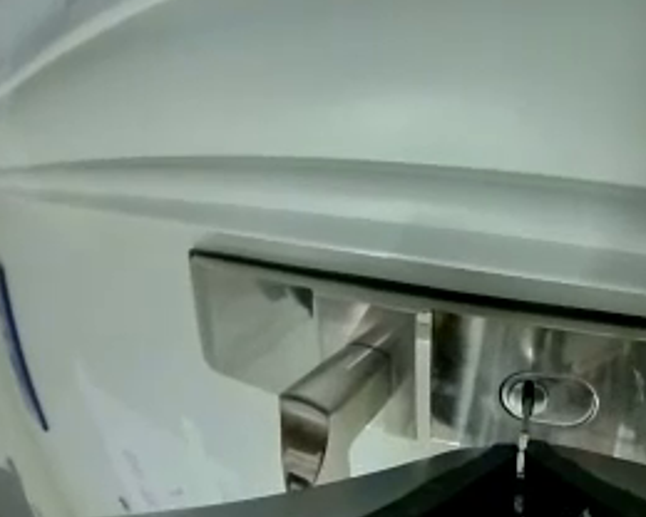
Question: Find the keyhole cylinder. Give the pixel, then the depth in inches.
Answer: column 550, row 401, 4.7 inches

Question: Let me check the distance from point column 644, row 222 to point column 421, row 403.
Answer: 4.6 inches.

